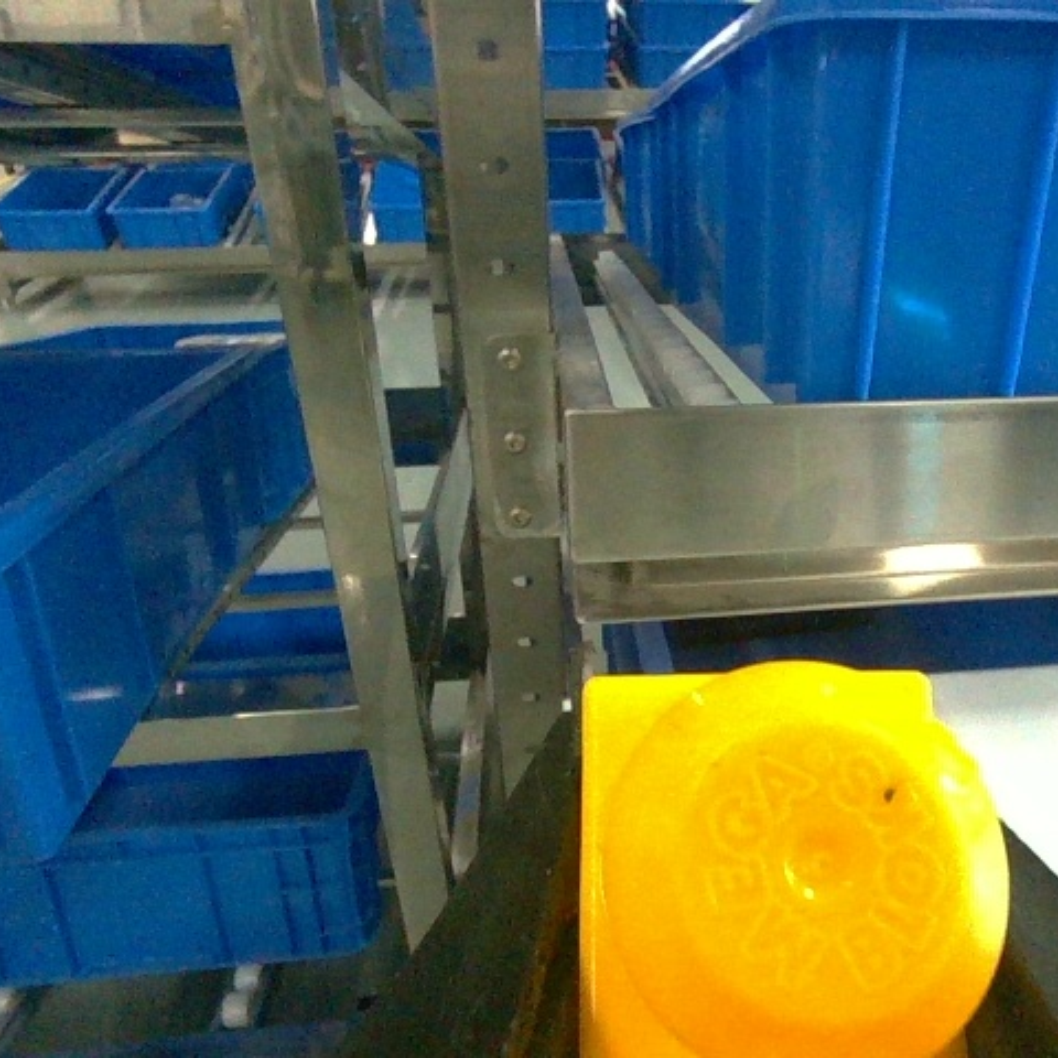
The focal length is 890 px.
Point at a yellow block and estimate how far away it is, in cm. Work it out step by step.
Location: (794, 865)
Edge pixels: (583, 859), (1006, 859)
Apparent size = 1006 − 583 = 423 px
True size ≈ 3.3 cm
Depth = focal length × true size ÷ apparent size = 890 × 3.3 ÷ 423 = 6.9 cm
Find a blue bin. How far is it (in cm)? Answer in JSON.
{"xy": [225, 860], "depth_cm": 79.3}
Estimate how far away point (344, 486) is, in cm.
48.9
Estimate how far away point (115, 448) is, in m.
0.49
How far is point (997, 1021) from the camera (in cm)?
6.6
